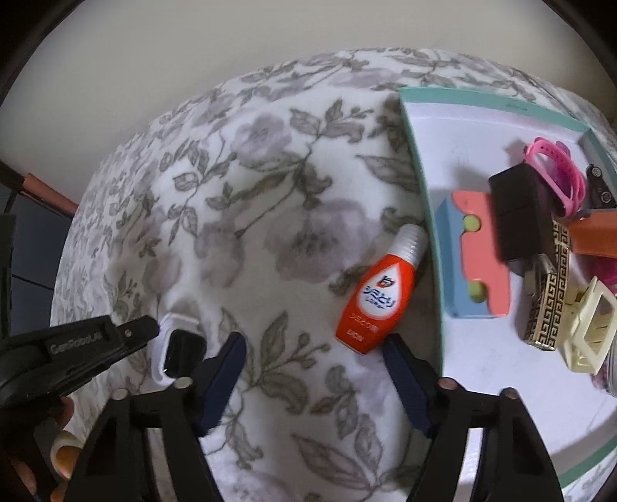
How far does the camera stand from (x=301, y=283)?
0.146m

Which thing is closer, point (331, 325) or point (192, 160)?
point (331, 325)

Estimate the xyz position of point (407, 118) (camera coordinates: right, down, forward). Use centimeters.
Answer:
(6.1, -9.8, 12.0)

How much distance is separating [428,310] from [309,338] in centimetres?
7.0

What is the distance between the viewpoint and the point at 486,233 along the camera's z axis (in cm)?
9.7

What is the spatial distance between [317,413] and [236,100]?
0.343 metres

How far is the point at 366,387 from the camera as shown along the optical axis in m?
0.118

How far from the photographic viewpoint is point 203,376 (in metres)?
0.077

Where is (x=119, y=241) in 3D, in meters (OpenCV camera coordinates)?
(-0.262, -0.041, 0.241)

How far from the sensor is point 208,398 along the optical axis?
0.221 feet

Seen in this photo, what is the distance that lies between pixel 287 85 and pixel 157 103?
0.340 metres

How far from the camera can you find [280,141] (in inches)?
7.31

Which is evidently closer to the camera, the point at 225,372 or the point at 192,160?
the point at 225,372

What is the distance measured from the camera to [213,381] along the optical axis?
7.5 cm

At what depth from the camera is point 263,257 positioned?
15.9 centimetres

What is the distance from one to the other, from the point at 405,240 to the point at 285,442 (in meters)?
0.139

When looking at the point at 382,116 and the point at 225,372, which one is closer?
the point at 225,372

